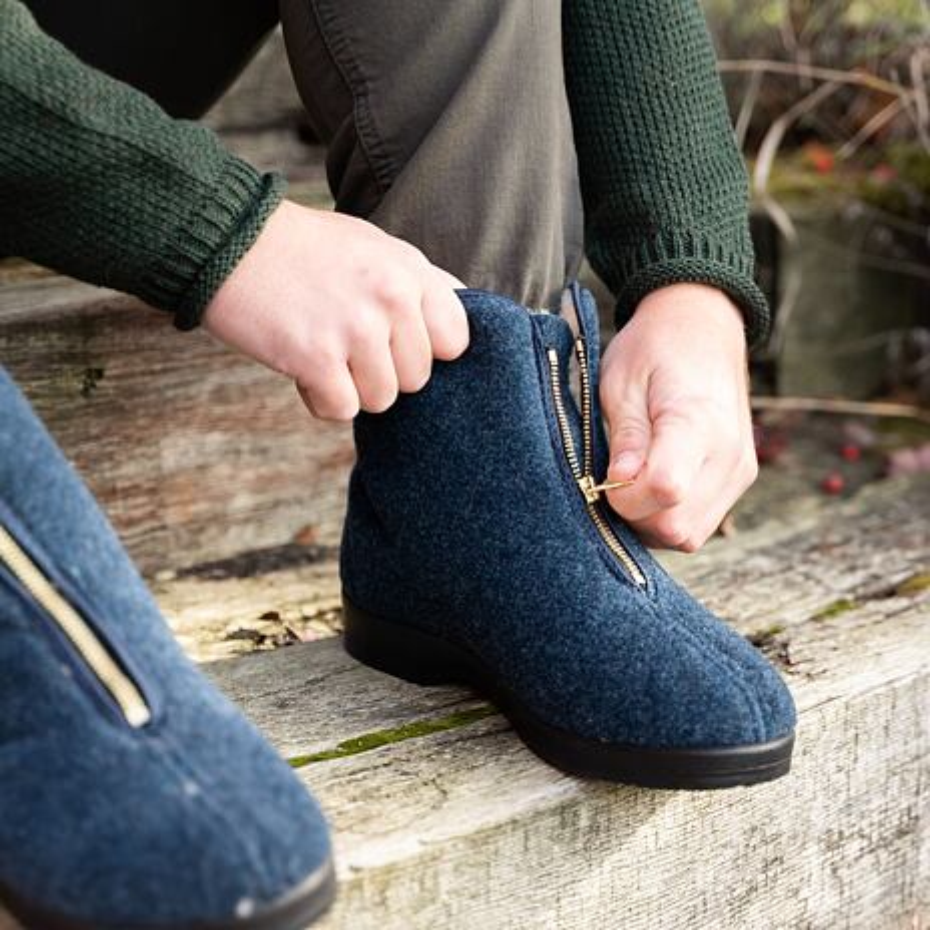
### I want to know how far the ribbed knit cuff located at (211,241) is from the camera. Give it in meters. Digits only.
1.16

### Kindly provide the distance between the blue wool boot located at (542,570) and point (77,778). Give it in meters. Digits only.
0.30

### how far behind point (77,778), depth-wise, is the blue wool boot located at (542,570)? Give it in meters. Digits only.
0.20

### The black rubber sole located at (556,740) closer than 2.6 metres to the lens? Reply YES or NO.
YES.

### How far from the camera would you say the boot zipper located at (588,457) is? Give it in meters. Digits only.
1.27

